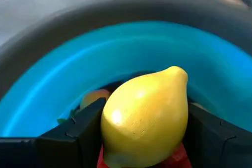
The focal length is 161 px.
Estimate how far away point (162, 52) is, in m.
0.11
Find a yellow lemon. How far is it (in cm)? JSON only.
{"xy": [144, 115], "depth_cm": 7.6}
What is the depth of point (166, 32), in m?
0.11
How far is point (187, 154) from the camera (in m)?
0.09
